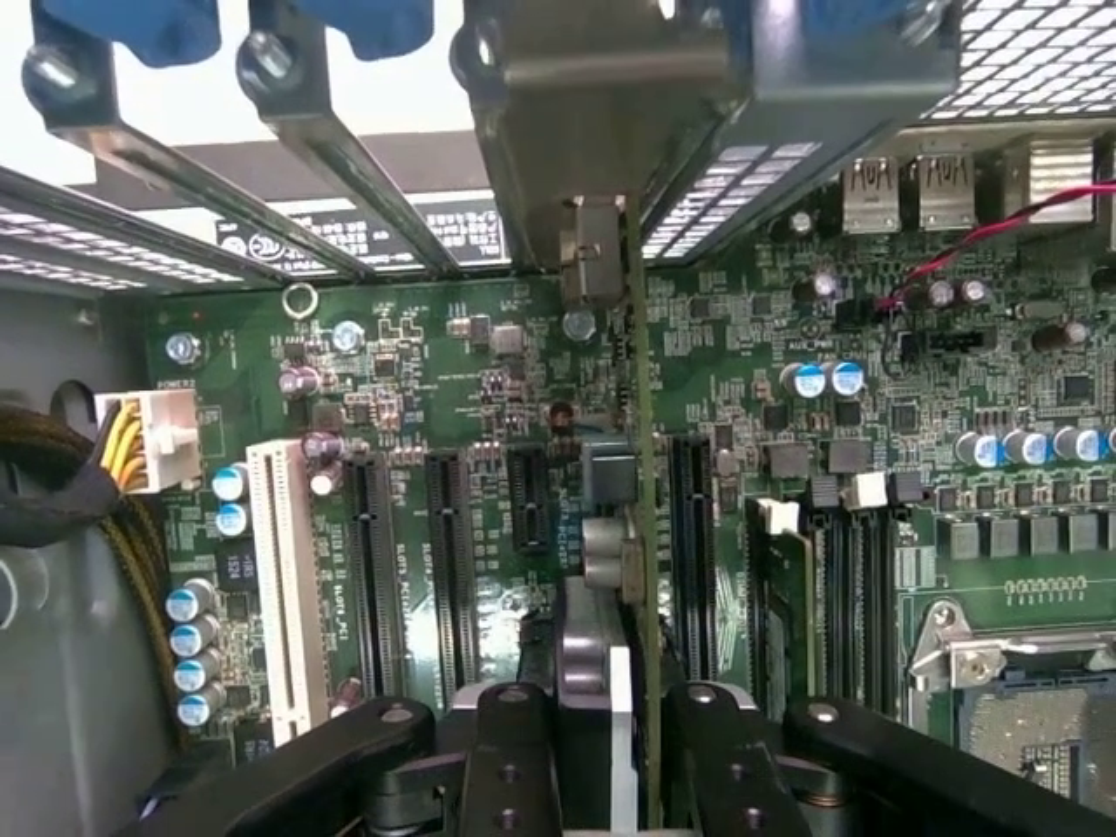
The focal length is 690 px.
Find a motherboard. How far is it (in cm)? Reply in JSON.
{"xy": [884, 523], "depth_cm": 16.9}
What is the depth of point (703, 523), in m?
0.172
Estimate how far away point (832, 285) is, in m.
0.165
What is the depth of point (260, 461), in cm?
16.2
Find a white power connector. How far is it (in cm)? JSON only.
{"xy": [168, 410], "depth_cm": 16.0}
